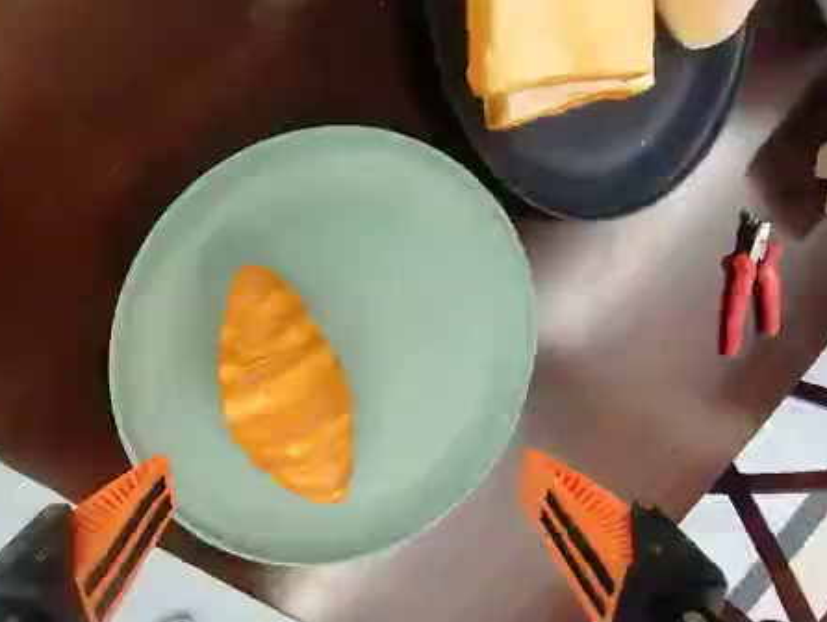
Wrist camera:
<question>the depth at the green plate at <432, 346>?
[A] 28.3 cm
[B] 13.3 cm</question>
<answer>A</answer>
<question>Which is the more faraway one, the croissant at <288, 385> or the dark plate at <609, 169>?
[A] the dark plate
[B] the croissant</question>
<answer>A</answer>
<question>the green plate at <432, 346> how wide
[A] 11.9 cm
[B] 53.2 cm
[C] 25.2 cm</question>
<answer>C</answer>
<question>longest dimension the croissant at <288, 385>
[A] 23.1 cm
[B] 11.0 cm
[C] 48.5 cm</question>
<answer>B</answer>
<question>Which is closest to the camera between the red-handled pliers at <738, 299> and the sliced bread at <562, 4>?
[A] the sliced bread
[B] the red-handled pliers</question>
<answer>A</answer>
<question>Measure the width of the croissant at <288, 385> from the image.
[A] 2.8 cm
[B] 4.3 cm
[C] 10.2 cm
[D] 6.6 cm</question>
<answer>D</answer>
